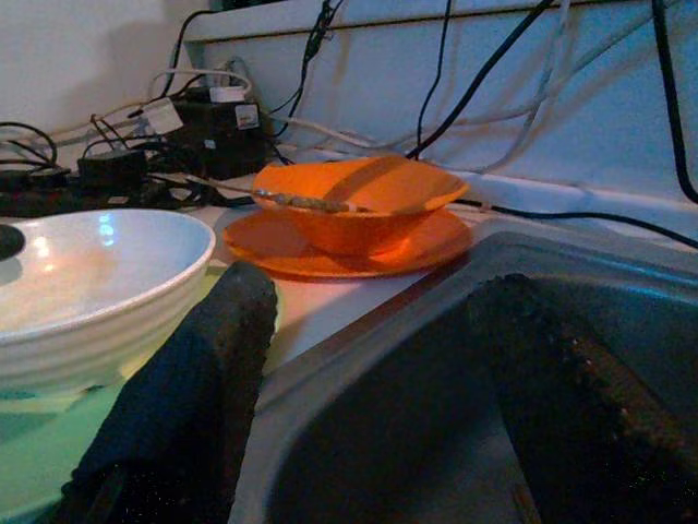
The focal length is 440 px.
Looking at pixel [604, 97] and pixel [550, 369], the one further back is pixel [604, 97].
The z-distance from the camera to pixel [412, 310] is 29.9 centimetres.
For pixel [101, 122] versus pixel [447, 103], closer to the camera is pixel [447, 103].
The depth of pixel [622, 151] is 37.2 centimetres.
Along the camera's viewing axis, pixel [676, 245] is 35.7 centimetres out.
